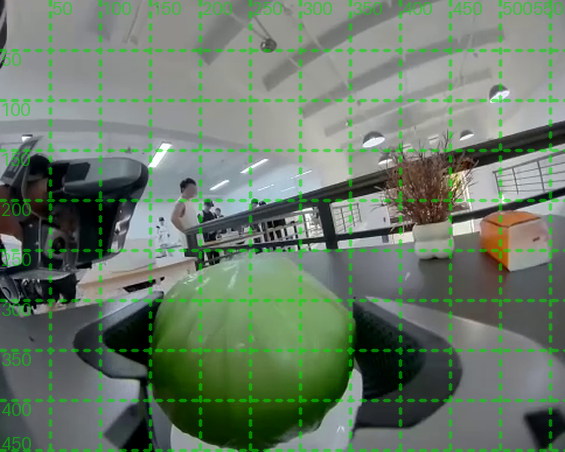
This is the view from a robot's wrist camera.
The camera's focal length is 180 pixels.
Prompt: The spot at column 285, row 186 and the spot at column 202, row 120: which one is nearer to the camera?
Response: the spot at column 202, row 120

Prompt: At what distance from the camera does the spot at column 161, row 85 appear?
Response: 1.52 meters

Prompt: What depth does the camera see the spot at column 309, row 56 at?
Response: 2.52 meters

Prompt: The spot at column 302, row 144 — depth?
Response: 4.31 meters

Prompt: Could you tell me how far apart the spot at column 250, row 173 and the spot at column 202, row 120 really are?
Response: 4.14 meters

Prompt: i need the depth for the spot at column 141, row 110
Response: 1.36 meters

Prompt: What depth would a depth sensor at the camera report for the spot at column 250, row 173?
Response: 6.14 meters

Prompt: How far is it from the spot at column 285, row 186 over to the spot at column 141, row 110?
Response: 4.99 meters

